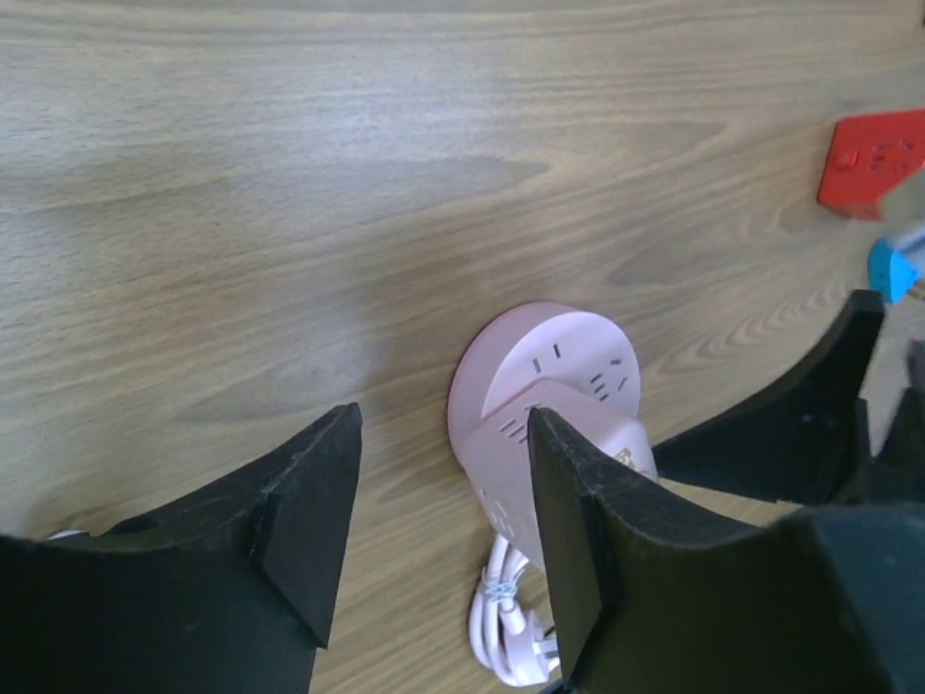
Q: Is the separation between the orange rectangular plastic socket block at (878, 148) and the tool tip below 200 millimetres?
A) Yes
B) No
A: B
